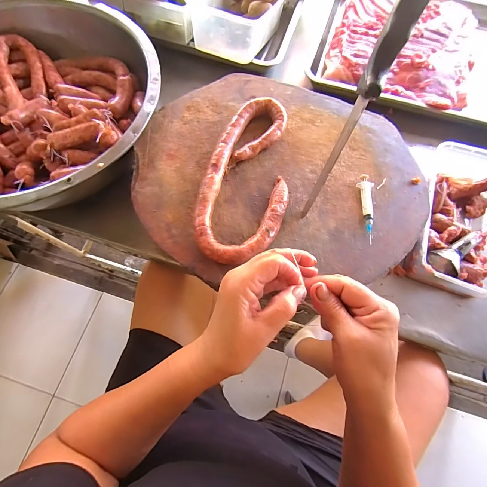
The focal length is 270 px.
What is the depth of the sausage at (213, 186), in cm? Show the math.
Edges: (274, 98), (221, 264)
Physical size ~ 26.4 cm
Size in the image = sqrt((274 - 221)**2 + (264 - 98)**2) = 174 px
Distance = focal length * physical size / size in the image = 270 * 26.4 / 174 = 41.0 cm
